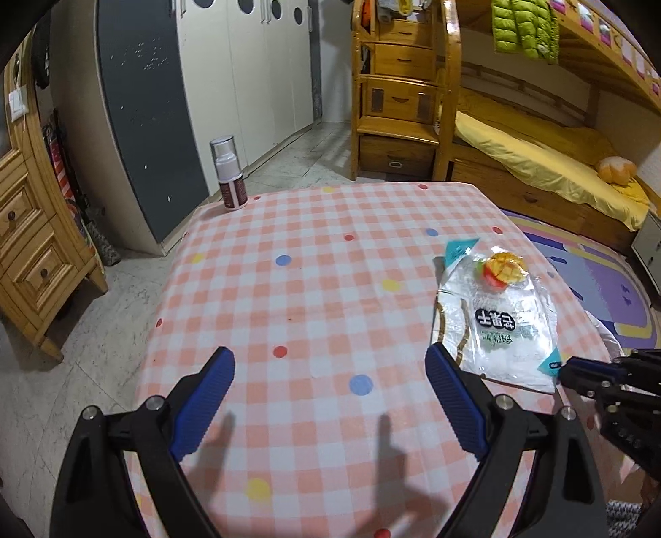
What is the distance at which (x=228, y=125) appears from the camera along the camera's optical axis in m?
1.117

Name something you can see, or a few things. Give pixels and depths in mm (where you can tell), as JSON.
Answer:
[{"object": "white spray bottle", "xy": [229, 173], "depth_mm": 288}, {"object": "wooden dresser", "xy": [22, 249]}, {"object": "bunk bed", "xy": [520, 156], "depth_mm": 902}, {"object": "bag", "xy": [495, 321], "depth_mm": 180}]

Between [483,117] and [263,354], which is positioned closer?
[263,354]

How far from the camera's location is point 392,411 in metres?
0.140

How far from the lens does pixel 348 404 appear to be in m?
0.145

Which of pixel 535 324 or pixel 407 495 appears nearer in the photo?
pixel 407 495

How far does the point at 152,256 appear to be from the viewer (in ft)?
3.053

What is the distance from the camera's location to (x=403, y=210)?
11.99 inches

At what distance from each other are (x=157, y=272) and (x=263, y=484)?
997mm

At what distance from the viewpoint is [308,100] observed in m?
1.942

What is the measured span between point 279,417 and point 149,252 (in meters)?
1.102

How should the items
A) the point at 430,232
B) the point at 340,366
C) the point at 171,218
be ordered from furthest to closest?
the point at 171,218 → the point at 430,232 → the point at 340,366

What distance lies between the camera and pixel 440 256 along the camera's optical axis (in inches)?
9.52

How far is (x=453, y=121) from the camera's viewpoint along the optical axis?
954mm

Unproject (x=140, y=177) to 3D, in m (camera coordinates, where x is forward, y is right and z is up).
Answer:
(0.708, -0.678, 0.338)

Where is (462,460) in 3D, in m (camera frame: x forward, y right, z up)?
(0.110, 0.081, -0.114)

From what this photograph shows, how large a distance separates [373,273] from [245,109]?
141.8 centimetres

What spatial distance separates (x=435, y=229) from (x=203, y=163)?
1127mm
